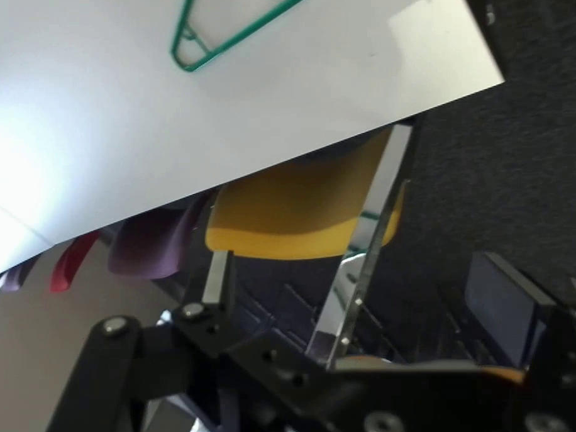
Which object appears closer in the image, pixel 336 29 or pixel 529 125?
pixel 336 29

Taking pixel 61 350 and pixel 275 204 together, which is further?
pixel 61 350

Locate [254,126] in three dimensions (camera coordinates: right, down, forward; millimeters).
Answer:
(-52, -137, 651)

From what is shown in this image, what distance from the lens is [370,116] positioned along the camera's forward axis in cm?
56.2

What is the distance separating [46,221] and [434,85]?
4.150ft

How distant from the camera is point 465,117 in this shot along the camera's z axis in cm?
142.9

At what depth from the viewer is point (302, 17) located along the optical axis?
49.0cm

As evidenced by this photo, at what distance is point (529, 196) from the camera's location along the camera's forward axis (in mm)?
1557

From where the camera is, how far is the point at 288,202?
941mm

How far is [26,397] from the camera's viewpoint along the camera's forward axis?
2687mm

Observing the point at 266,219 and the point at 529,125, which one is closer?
the point at 266,219

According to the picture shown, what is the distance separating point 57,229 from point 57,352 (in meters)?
1.955

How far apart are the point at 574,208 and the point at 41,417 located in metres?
3.137

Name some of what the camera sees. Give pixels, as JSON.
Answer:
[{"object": "hanger", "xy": [251, 29]}]

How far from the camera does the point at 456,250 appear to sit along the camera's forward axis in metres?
1.899

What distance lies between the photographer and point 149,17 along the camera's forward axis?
566 mm

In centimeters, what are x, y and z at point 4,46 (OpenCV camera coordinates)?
(-50.2, -30.0, 73.2)

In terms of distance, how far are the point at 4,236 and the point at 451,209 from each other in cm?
176.3
